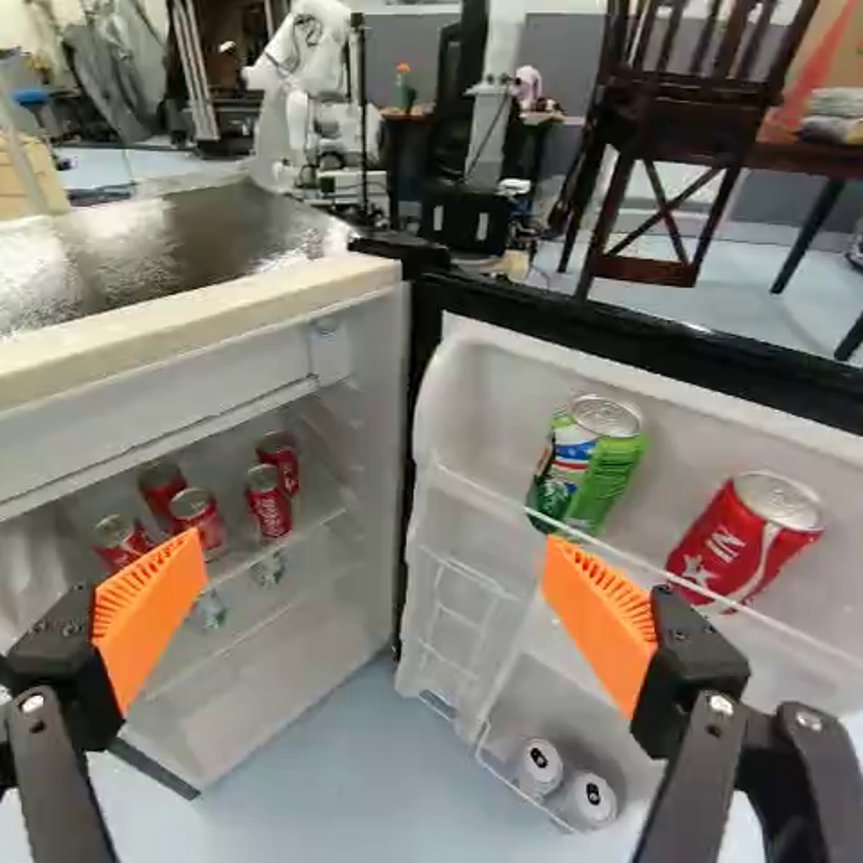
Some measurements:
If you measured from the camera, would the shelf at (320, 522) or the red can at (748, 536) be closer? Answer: The red can, by the look of it.
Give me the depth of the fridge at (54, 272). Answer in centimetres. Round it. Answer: Estimated at 36 cm.
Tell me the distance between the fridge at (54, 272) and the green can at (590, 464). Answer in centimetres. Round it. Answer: Close to 46 cm.
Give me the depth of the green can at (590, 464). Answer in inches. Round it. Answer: 12 in.
